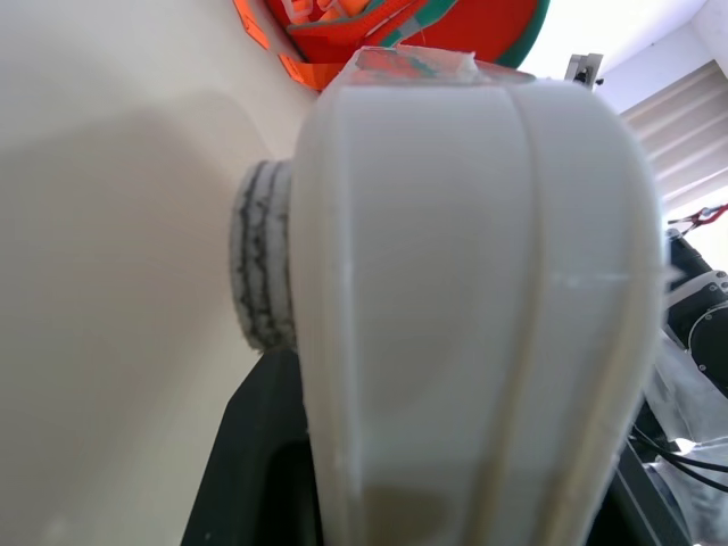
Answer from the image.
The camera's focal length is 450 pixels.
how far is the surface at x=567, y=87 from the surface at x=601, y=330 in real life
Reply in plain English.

That's roughly 3.3 centimeters.

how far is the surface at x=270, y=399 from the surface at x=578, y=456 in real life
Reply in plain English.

That's roughly 4.4 centimeters.

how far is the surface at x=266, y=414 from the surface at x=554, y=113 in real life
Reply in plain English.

That's roughly 5.7 centimeters.

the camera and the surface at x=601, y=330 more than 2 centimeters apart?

yes

